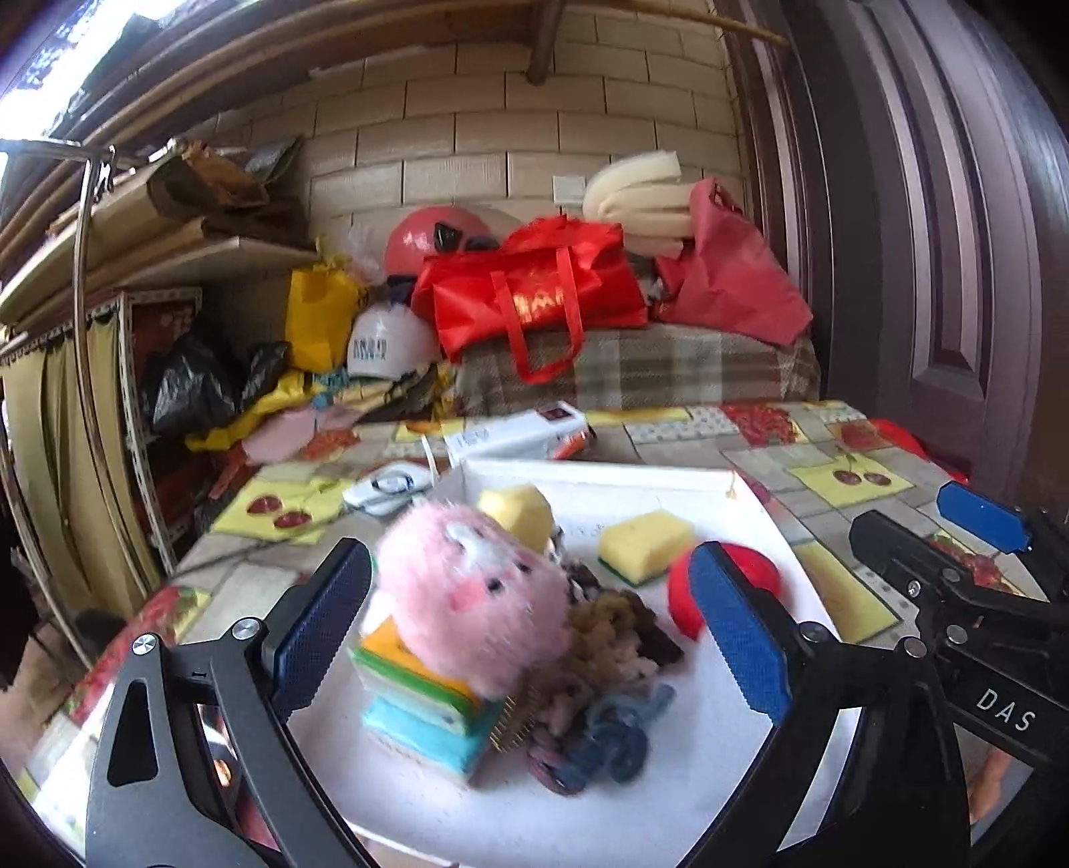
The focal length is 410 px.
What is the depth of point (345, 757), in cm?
12.7
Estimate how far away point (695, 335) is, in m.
0.697
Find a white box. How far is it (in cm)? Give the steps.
Position in the image: (518, 435)
Opposite edges: (449, 458), (587, 421)
Apparent size = sqrt((587 - 449)**2 + (458 - 421)**2) = 143 px
Real size ~ 14.8 cm
Distance from the camera = focal length * real size / apparent size = 410 * 14.8 / 143 = 42.4 cm
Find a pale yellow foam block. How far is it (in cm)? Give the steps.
Position in the image: (518, 511)
Opposite edges: (497, 490), (552, 535)
Apparent size = sqrt((552 - 497)**2 + (535 - 490)**2) = 71 px
Real size ~ 4.1 cm
Distance from the camera = focal length * real size / apparent size = 410 * 4.1 / 71 = 23.7 cm
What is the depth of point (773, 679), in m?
0.059
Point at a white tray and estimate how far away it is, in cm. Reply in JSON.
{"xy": [735, 488], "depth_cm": 31.4}
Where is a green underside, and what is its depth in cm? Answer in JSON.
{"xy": [645, 545], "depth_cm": 24.6}
